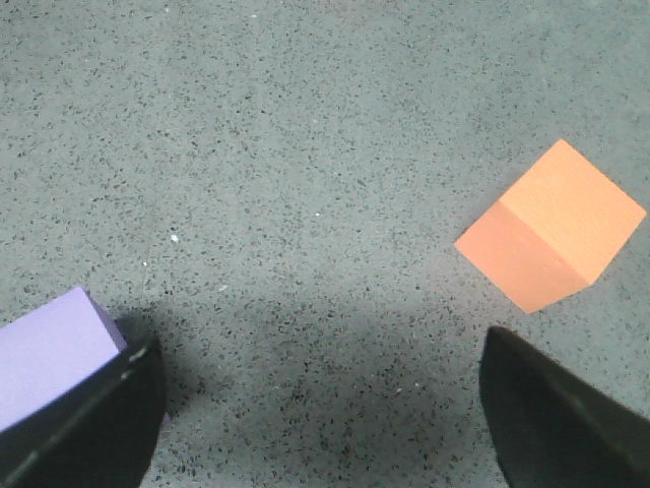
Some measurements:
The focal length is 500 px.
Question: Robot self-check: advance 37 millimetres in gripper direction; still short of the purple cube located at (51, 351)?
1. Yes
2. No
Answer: 1

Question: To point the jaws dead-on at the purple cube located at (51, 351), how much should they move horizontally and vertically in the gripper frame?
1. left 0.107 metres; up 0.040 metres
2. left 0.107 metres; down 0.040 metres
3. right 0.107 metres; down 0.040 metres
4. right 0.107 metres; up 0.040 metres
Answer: 2

